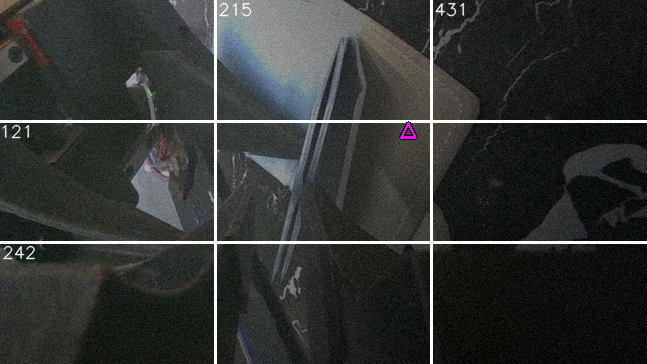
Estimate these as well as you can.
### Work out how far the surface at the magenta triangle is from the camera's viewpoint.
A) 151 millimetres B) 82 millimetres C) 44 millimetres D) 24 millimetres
A)

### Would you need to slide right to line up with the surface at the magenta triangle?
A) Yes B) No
A)

